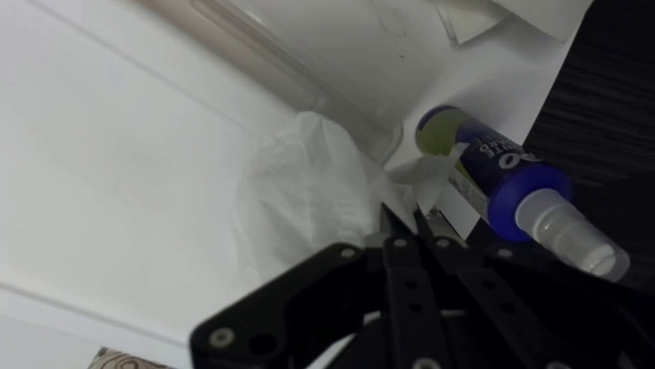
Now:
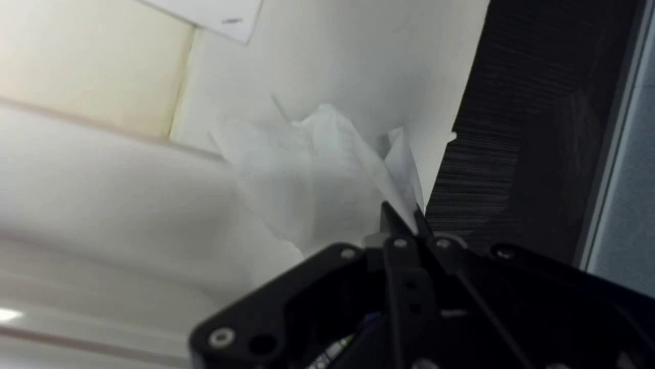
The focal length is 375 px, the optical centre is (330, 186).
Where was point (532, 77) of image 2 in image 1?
out of view
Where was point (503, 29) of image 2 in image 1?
out of view
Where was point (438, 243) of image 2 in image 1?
on the gripper
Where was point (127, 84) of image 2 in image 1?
out of view
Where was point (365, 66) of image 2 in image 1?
out of view
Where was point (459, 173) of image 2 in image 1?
[608, 115]
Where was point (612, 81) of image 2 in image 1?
out of view
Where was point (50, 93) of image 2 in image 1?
out of view
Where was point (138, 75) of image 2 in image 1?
out of view
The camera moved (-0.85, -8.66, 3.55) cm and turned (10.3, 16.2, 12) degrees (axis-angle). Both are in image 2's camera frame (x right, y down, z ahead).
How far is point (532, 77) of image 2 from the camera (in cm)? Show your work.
In image 1: out of view, so can't triangulate
Estimated depth ≈ 149.0 cm
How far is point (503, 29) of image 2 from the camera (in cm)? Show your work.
In image 1: out of view, so can't triangulate
Estimated depth ≈ 136.0 cm
